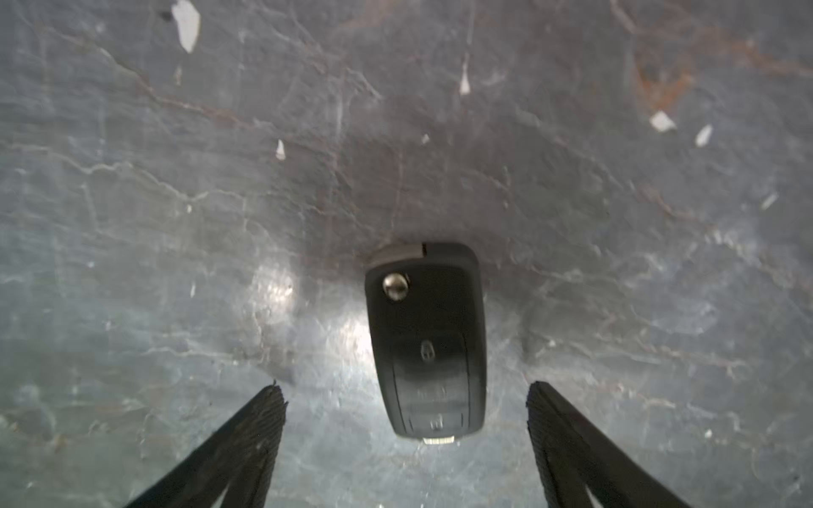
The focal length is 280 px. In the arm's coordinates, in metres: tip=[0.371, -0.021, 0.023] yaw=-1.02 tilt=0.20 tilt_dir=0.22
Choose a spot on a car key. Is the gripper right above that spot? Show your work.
Car key: pixel (424, 343)
Where the gripper would land: (405, 403)
Error right in the picture ≈ 0.006 m
Error up in the picture ≈ 0.028 m
Picture right, in the arm's axes = (cos(yaw), sin(yaw)) = (cos(-1.02), sin(-1.02)) = (0.523, -0.852)
Picture up, in the arm's axes = (-sin(yaw), cos(yaw)) = (0.852, 0.523)
Move = error right × picture right + error up × picture up = 0.006 × (0.523, -0.852) + 0.028 × (0.852, 0.523) = (0.027, 0.010) m
Goal = tip + move = (0.371, -0.021) + (0.027, 0.010) = (0.398, -0.011) m
Distance to move = √(0.027² + 0.010²) = 0.029 m
Lined up (within 0.02 m)? 0.029 ≥ 0.02, so no
